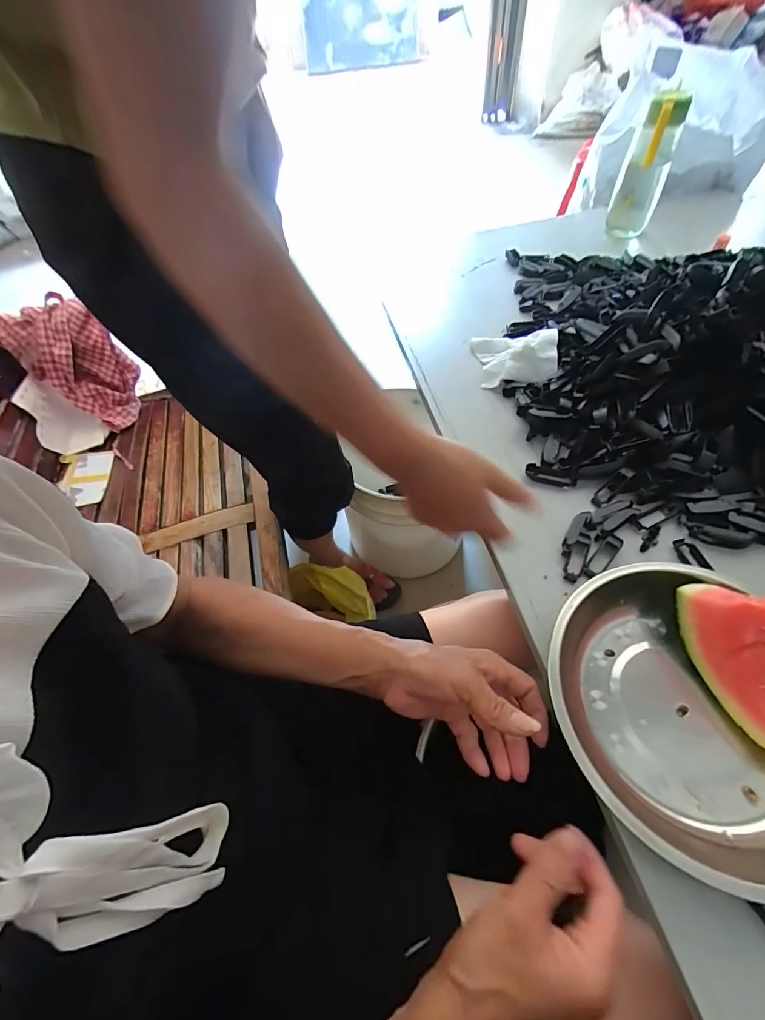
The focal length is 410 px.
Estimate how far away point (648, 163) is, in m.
0.690
